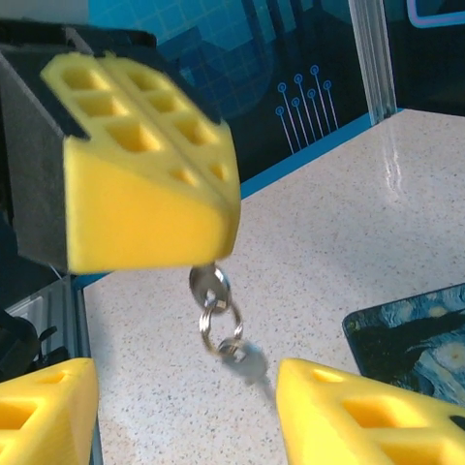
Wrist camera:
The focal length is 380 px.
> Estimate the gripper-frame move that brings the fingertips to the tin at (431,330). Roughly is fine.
Shift 0.18 meters right, 0.11 meters down and 0.15 meters forward.
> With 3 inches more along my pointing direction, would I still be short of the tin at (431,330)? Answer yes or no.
Yes.
